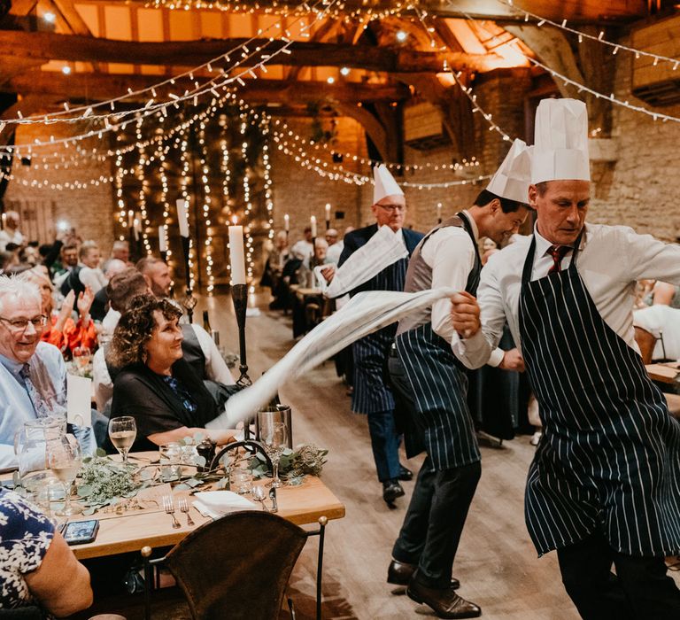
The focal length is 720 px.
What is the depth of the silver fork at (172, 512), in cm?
209.4
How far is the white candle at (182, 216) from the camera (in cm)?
426.6
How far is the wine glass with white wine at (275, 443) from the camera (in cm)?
226.6
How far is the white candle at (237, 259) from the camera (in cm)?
261.7
